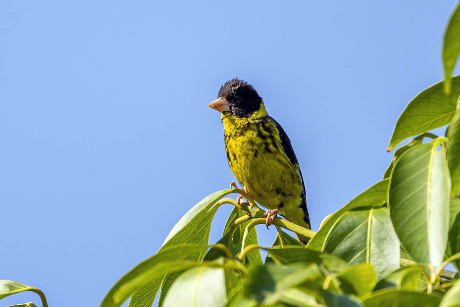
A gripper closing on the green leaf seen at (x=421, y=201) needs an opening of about 38 millimetres.
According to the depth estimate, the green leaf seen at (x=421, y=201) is 516 millimetres from the camera.
